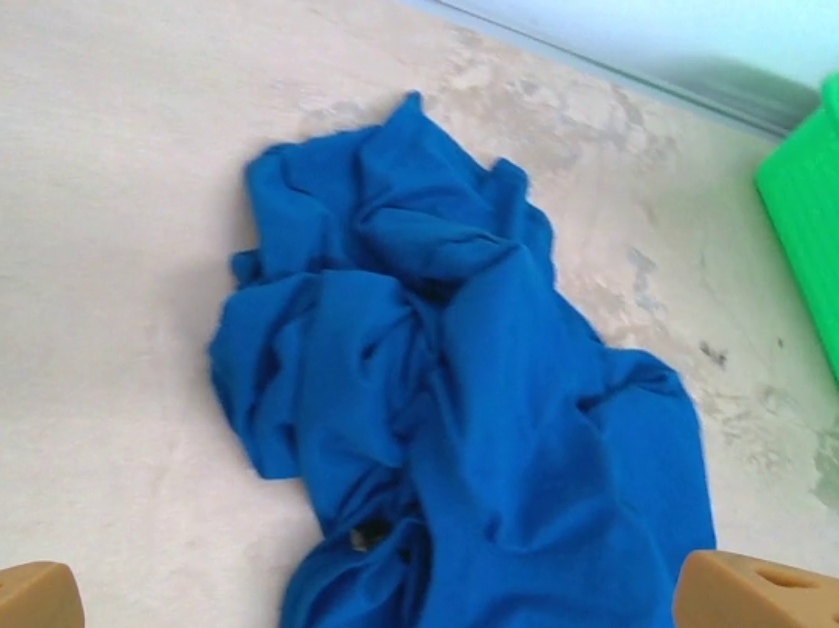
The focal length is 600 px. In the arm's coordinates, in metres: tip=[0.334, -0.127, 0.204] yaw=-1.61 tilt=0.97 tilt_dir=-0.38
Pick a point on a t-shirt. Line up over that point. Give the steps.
T-shirt: pixel (498, 490)
Where the gripper would land: (171, 616)
Offset right in the image ≈ 0.113 m
Offset up in the image ≈ 0.049 m
Image right, in the arm's axes = (cos(yaw), sin(yaw)) = (cos(-1.61), sin(-1.61)) = (-0.039, -0.999)
Image up, in the arm's axes = (-sin(yaw), cos(yaw)) = (0.999, -0.039)
Move = offset right × image right + offset up × image up = 0.113 × (-0.039, -0.999) + 0.049 × (0.999, -0.039) = (0.045, -0.115) m
New position = tip + move = (0.334, -0.127) + (0.045, -0.115) = (0.379, -0.242) m
Distance to move = √(0.045² + (-0.115)²) = 0.123 m
Lined up before moving (within 0.02 m)? 0.123 ≥ 0.02, so no
